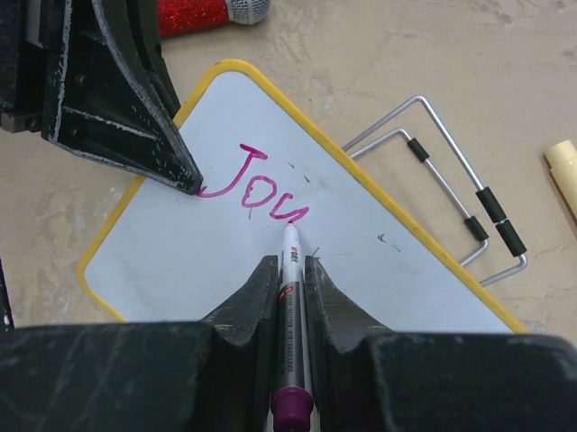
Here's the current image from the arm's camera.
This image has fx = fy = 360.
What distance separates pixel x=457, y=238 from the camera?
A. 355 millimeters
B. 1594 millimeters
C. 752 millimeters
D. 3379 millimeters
A
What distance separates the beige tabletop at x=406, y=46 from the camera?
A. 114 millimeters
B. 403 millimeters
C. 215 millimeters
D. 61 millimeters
B
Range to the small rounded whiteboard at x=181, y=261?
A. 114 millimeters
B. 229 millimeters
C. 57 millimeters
B
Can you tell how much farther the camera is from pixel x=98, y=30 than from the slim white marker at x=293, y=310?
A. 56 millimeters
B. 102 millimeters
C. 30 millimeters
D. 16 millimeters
A
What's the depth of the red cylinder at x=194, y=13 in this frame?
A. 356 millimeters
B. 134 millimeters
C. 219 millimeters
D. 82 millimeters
A
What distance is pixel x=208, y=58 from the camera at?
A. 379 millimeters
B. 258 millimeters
A
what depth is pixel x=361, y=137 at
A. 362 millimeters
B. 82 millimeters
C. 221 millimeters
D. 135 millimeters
A
